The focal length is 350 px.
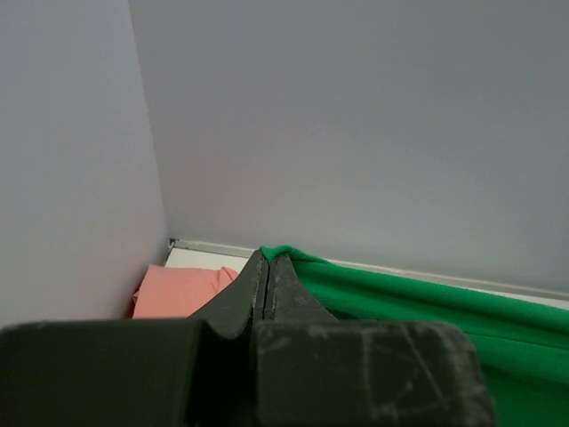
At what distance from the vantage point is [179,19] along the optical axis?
1.937 ft

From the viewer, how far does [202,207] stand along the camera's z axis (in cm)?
87.3

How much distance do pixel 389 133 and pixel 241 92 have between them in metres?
0.304

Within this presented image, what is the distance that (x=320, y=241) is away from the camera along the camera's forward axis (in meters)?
0.914

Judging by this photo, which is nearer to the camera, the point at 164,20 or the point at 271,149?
the point at 164,20

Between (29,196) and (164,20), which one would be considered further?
(164,20)

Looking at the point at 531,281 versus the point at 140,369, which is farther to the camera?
the point at 531,281

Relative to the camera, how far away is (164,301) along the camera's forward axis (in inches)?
28.44

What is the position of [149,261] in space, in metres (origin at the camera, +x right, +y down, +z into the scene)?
(-0.331, 0.105, 0.839)

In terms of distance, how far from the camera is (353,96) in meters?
0.653

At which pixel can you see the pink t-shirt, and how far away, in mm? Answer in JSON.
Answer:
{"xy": [182, 292], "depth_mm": 749}

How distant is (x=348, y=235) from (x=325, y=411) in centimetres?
87.5

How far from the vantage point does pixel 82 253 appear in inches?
21.59

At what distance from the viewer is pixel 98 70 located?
20.44 inches

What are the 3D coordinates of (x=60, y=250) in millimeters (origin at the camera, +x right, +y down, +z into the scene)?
(-324, 46, 494)

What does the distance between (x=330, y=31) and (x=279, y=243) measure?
524 mm

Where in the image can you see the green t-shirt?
[418,307]

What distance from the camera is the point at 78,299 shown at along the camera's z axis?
556 millimetres

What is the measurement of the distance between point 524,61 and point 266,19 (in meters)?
0.445
